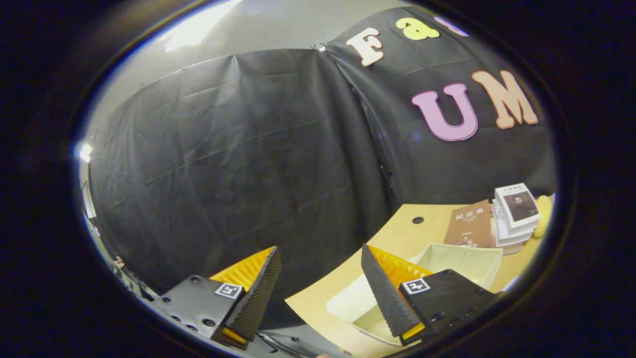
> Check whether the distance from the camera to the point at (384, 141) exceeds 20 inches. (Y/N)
Y
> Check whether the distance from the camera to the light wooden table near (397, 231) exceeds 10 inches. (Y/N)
Y
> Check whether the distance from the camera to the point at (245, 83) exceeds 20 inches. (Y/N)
Y
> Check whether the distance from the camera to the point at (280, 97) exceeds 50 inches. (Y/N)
N
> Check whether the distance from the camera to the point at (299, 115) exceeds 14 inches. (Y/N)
Y
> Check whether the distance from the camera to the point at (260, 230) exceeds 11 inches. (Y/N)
Y
